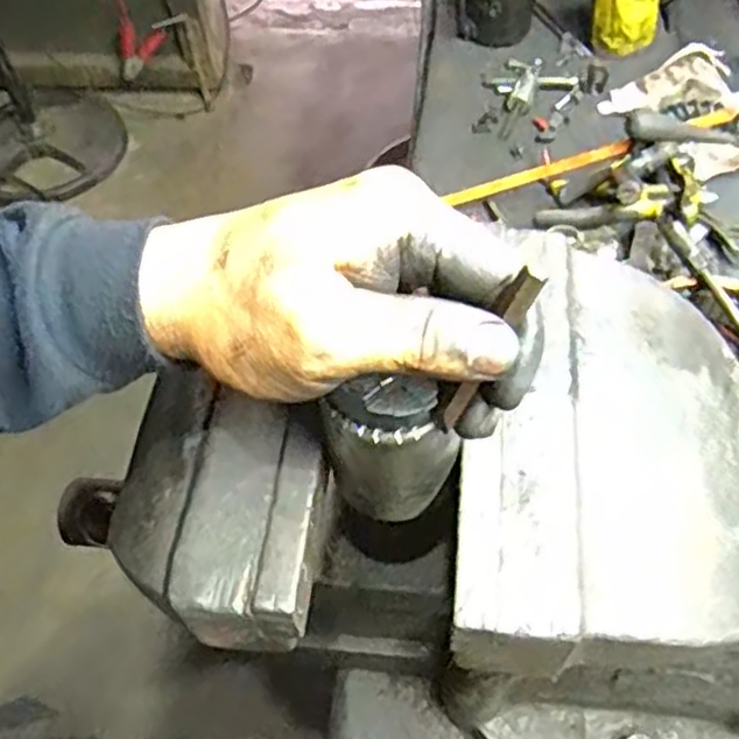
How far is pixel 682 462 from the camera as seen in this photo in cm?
34.0

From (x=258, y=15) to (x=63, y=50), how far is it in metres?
0.782

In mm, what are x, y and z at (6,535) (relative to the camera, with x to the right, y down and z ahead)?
(-640, 293, 1444)

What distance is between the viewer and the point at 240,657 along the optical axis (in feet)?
4.290

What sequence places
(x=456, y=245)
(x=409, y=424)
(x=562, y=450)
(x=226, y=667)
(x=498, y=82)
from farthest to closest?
(x=226, y=667) > (x=498, y=82) > (x=562, y=450) > (x=409, y=424) > (x=456, y=245)

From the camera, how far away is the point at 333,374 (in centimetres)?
24.2

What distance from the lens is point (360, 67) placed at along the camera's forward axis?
2.148 m

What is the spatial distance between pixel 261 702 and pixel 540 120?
951 mm

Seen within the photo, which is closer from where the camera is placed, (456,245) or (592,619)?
(456,245)

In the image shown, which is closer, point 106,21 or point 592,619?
point 592,619

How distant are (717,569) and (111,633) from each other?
1.251 metres

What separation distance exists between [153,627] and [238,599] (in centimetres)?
117.3

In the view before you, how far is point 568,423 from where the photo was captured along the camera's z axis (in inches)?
13.14

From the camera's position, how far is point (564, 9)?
940 millimetres

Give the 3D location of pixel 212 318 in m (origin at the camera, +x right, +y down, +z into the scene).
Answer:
(-0.049, -0.016, 0.250)

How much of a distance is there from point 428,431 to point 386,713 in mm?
308

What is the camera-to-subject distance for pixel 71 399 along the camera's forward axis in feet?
0.982

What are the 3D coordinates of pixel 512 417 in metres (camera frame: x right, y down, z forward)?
(0.059, 0.020, 0.330)

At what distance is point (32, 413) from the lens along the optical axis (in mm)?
302

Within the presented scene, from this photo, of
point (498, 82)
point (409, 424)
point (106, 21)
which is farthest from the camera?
point (106, 21)

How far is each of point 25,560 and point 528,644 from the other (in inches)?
52.74

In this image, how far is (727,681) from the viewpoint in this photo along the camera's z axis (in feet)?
1.306

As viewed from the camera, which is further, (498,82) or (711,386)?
(498,82)
